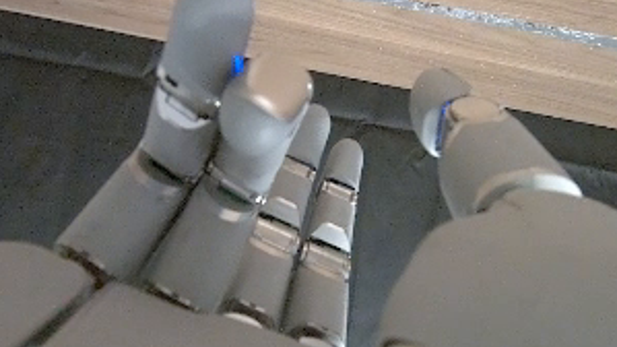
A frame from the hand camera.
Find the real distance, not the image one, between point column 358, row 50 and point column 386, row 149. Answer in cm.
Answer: The Euclidean distance from point column 358, row 50 to point column 386, row 149 measures 16.3cm.
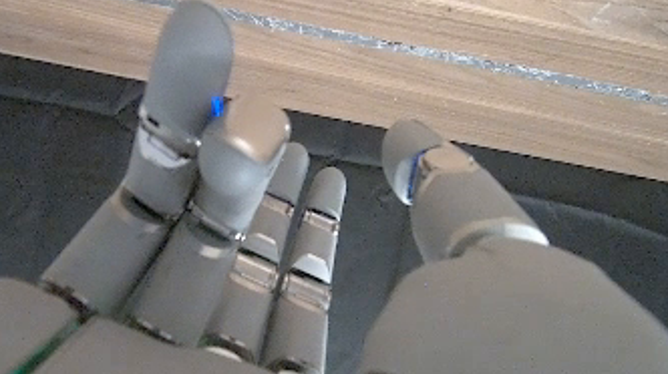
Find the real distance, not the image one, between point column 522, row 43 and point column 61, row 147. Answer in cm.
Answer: The Euclidean distance from point column 522, row 43 to point column 61, row 147 measures 52.7cm.
